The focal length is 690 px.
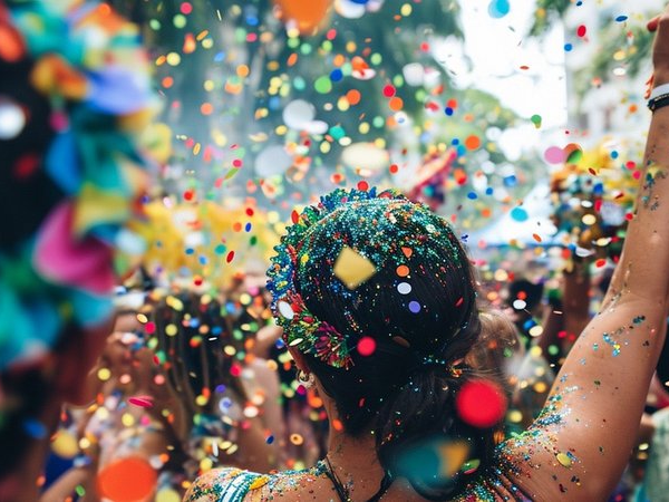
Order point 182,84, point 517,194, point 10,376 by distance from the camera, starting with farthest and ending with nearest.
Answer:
point 182,84, point 517,194, point 10,376

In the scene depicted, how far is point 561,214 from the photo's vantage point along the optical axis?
3346 millimetres

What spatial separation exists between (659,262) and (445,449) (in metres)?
0.66

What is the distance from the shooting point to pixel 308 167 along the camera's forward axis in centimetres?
375

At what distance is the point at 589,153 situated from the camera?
352 cm

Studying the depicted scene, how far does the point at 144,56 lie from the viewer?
940 mm

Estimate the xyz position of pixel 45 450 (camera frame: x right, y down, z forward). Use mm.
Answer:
(-354, 243, 845)

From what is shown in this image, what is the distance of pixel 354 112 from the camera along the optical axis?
13.1 m

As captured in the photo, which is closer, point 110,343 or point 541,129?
point 541,129

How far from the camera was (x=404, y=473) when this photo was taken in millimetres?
1332

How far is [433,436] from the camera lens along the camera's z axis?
1318mm

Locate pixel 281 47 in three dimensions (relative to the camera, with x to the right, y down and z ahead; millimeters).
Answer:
(-796, -3059, 10384)

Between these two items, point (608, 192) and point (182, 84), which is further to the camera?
point (182, 84)

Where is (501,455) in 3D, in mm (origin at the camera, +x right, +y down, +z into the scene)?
(344, 422, 1423)

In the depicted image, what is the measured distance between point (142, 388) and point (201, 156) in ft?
4.70

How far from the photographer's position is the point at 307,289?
1383 millimetres

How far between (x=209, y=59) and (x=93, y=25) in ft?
33.8

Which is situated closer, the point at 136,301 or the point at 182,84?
the point at 136,301

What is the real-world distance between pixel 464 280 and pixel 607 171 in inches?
93.8

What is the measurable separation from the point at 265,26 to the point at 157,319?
812cm

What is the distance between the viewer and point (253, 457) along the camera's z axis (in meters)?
3.10

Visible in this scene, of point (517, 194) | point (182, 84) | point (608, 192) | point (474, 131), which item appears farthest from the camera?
point (182, 84)

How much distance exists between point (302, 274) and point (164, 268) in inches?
132
